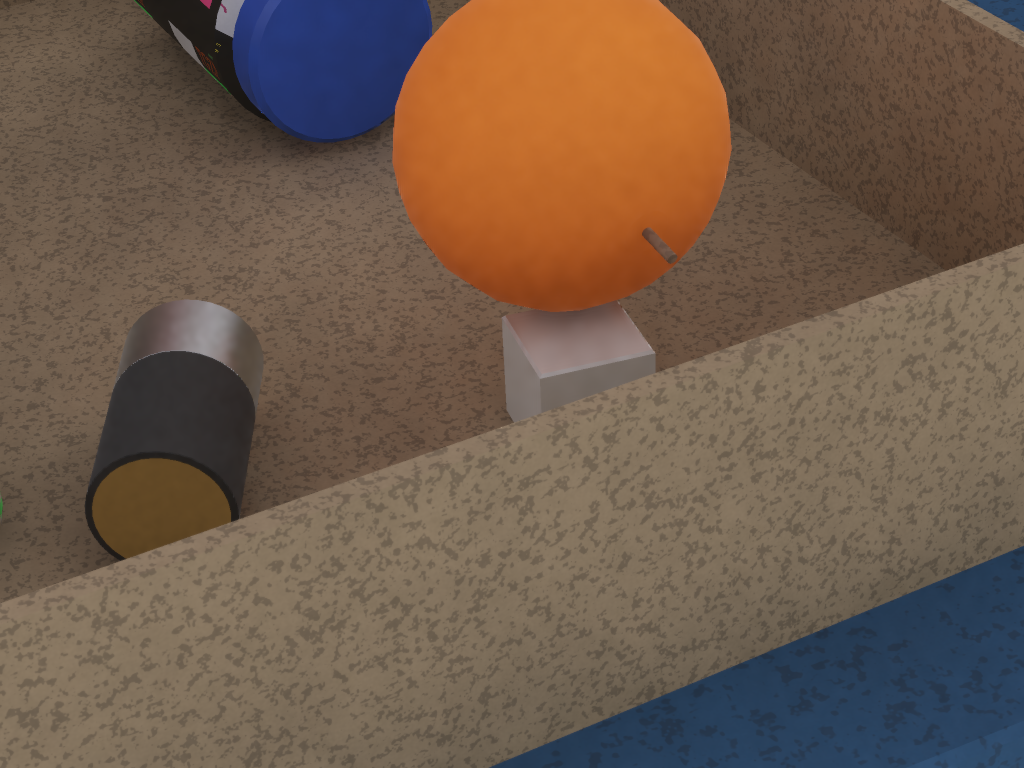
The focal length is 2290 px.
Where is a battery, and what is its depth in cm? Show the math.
Pixel: (176, 429)
Edges: (105, 421), (250, 444)
Apparent size = sqrt((250 - 105)**2 + (444 - 421)**2) = 147 px
Real size ~ 3.2 cm
Depth = focal length * real size / apparent size = 2290 * 3.2 / 147 = 49.9 cm
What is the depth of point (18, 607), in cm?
37.8
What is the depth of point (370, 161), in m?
0.652
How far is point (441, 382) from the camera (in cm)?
55.7
